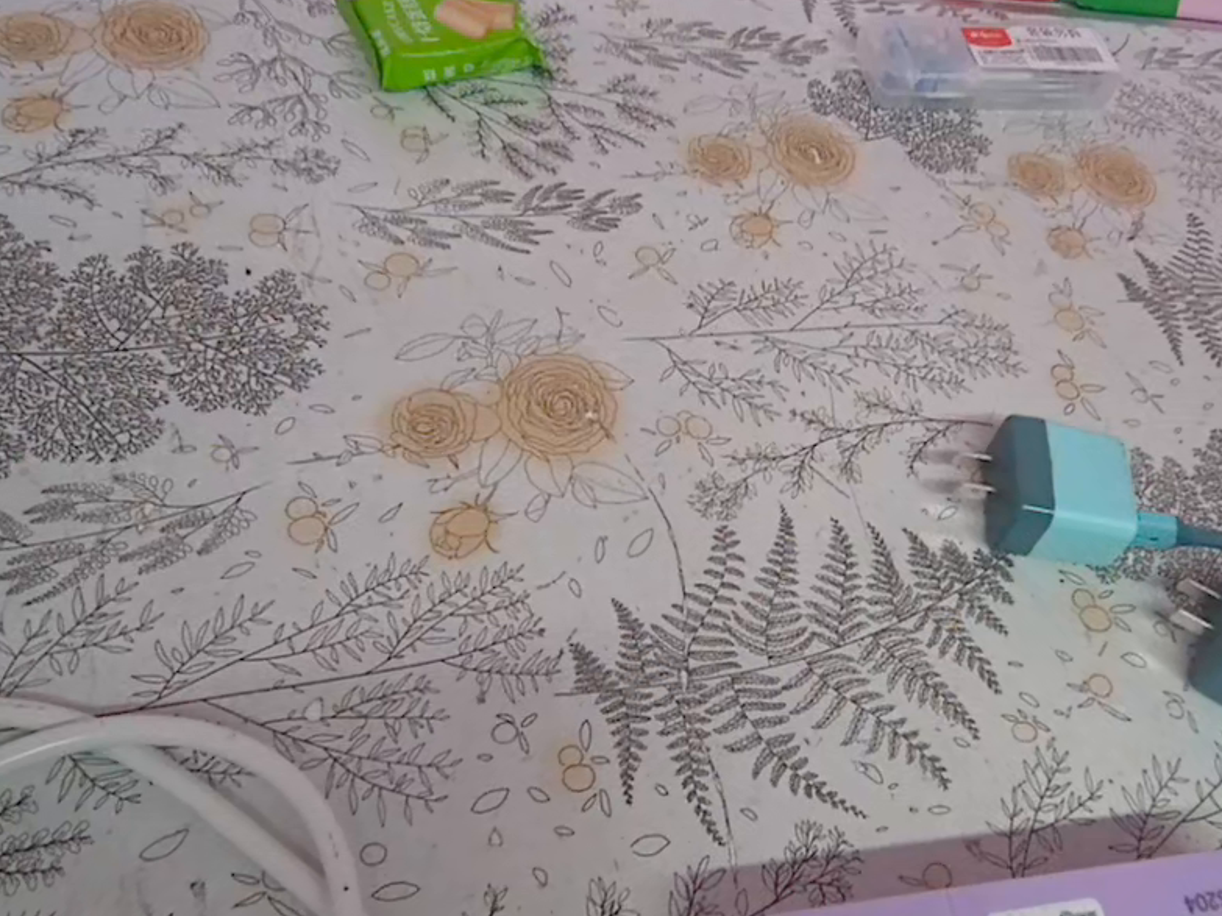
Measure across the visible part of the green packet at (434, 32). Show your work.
Actual span ≈ 6.2 cm
Opposite edges: (364, 44), (522, 19)
Span in the image = √((522 - 364)² + (44 - 19)²) = 160 px
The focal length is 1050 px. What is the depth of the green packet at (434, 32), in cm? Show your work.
Distance = focal length × actual span / span in the image = 1050 × 6.2 / 160 = 40.7 cm
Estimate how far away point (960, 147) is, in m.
0.472
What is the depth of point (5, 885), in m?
0.255
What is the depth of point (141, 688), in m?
0.284
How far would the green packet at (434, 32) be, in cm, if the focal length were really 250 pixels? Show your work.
Distance = focal length × actual span / span in the image = 250 × 6.2 / 160 = 9.7 cm
